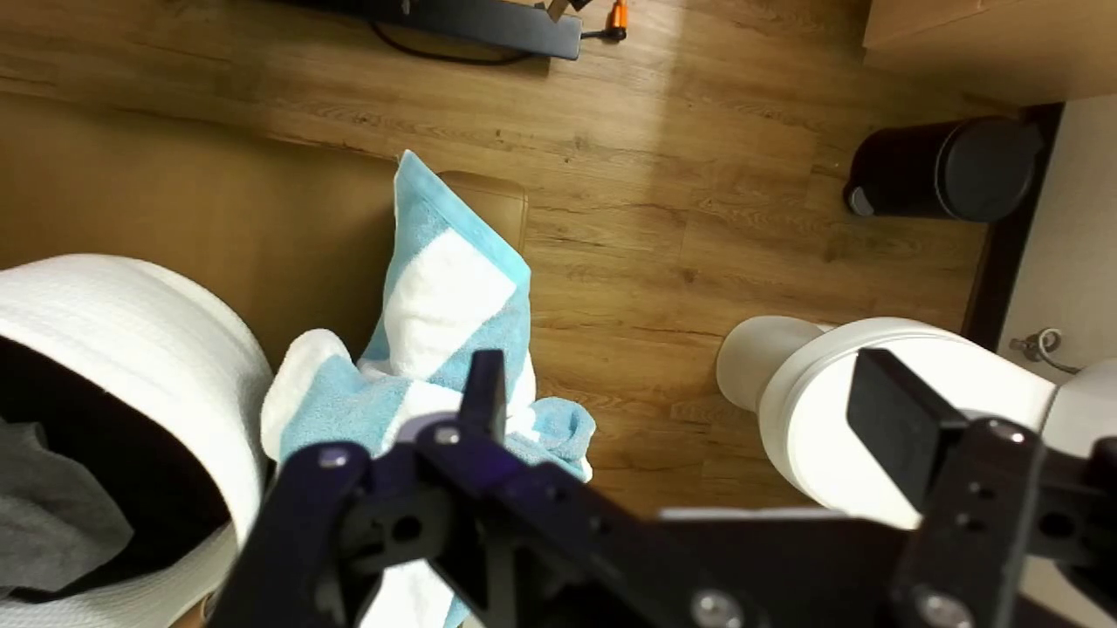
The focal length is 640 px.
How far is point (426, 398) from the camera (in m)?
0.61
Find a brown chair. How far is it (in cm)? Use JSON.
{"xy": [218, 201], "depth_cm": 78.4}
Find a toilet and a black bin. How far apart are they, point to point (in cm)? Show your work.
Toilet: pixel (812, 418), depth ≈ 105.7 cm
Black bin: pixel (943, 171), depth ≈ 120.4 cm
Offset in the image plane ≈ 53.6 cm
Depth offset = 120.4 − 105.7 = 14.7 cm
Distance = √(offset in the image plane² + depth offset²) = √(53.6² + 14.7²) = 55.6 cm
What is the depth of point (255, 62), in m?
1.15
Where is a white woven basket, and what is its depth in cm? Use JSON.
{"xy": [188, 350], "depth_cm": 61.7}
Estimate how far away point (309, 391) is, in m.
0.59
